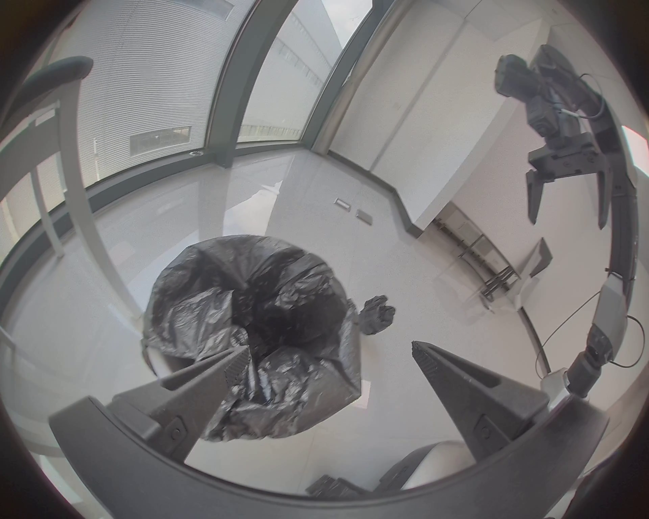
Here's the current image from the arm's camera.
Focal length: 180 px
Compared with the point at [393, 279], is the point at [348, 160] farther from the camera? True or false?
Answer: True.
What's the camera depth reading for the point at [394, 137]? Roughly is fine.
Answer: 1866 mm.
What's the distance between the point at [405, 243] and the point at [187, 165]? Roughly is fine.
Answer: 1383 mm.
depth from camera for the point at [405, 243]
Roughly is fine.
Answer: 1187 mm.
